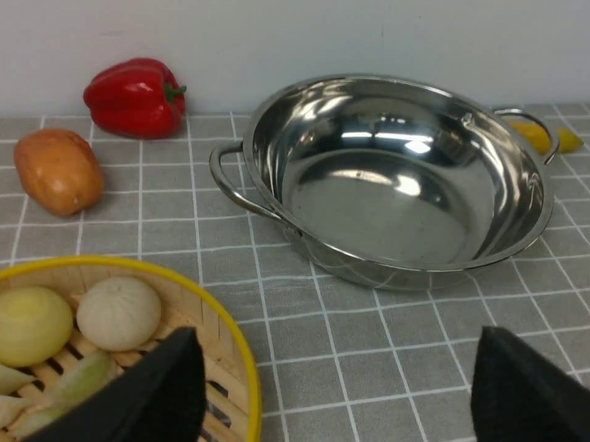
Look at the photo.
Hey, which is nearer the camera, point (227, 252) or point (393, 78)?
Point (227, 252) is closer.
From this vantage point, how far off is point (300, 277)?
About 466 mm from the camera.
From the camera, how far is point (312, 212)?
Somewhere near 510 mm.
How far back from the lens is point (385, 331)?
Point (385, 331) sits about 434 mm away.
